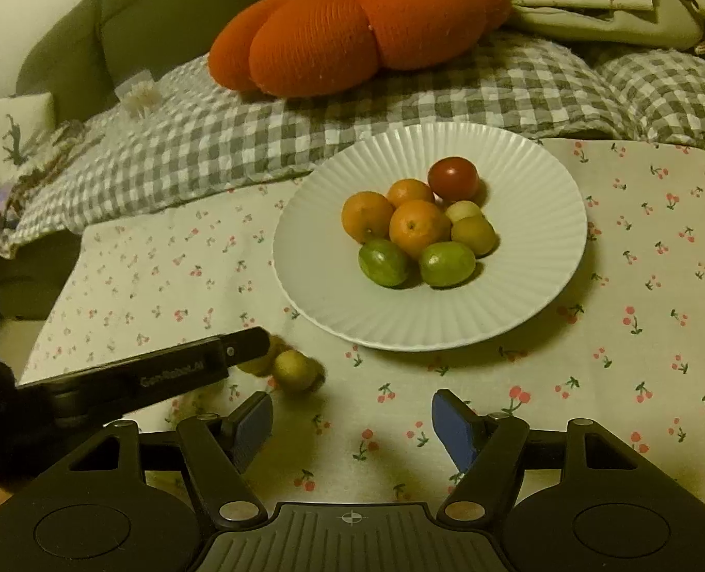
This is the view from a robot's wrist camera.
1. Give me the range from the camera to pixel x=127, y=307.
Around 13.7 inches
2. Give me the range from the camera to pixel x=413, y=407.
Around 8.1 inches
3. Give me the range from the camera to pixel x=351, y=412.
Around 8.6 inches
4. Give me the range from the camera to pixel x=525, y=41.
Around 14.5 inches
5. Give me the range from the camera to pixel x=551, y=202.
Around 9.0 inches
6. Give me the range from the camera to pixel x=243, y=191.
Around 15.3 inches
7. Quick one: depth of pixel x=501, y=56?
Around 13.3 inches
